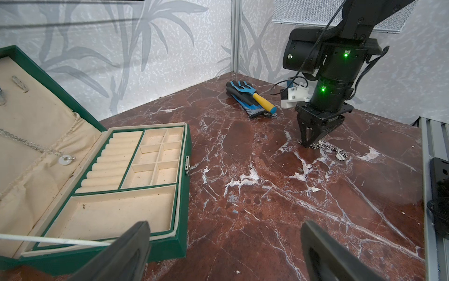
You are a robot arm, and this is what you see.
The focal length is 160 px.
With 90 mm more along my pointing direction, would I still be short of the box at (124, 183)? -> yes
L/R offset to the box from the tips? Reply in plain English. -> It comes to 152 mm to the left.
